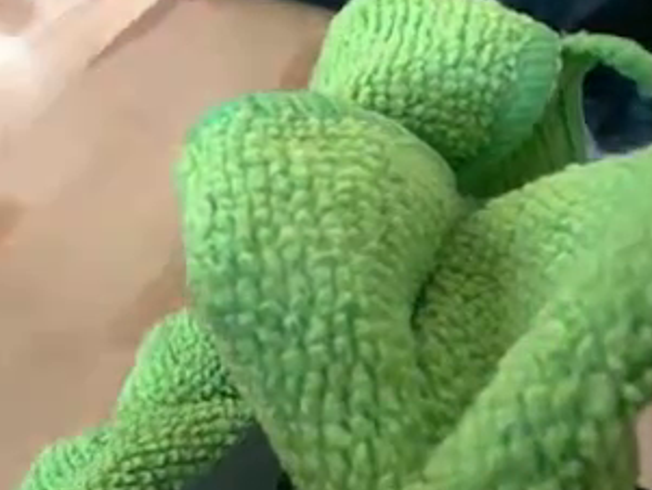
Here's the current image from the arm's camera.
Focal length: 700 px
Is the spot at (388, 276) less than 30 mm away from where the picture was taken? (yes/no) No
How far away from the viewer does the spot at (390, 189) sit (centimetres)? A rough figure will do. 8 cm
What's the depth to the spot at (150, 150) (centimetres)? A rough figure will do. 48 cm
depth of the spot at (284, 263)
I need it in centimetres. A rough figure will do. 7 cm
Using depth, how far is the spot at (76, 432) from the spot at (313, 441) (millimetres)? 283 mm
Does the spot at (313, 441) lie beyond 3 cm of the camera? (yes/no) Yes
